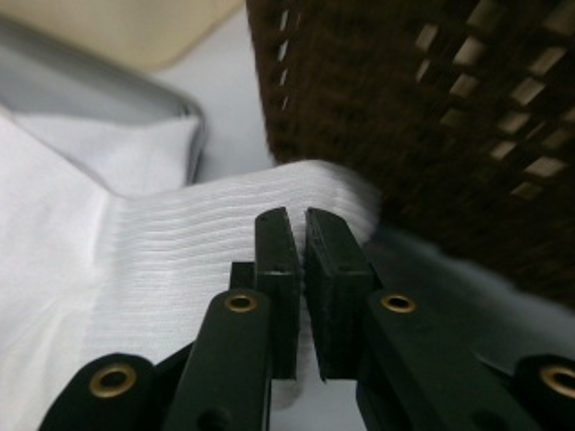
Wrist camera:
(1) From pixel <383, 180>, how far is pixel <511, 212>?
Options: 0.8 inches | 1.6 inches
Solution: 1.6 inches
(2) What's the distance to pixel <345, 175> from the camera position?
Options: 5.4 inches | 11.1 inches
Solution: 5.4 inches
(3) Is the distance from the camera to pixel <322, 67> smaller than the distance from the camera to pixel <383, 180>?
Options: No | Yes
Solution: Yes
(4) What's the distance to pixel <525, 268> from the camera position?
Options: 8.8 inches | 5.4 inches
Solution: 5.4 inches
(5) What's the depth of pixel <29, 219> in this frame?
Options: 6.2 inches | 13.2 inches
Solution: 6.2 inches
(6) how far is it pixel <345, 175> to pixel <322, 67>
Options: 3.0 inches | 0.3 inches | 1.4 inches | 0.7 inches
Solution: 1.4 inches
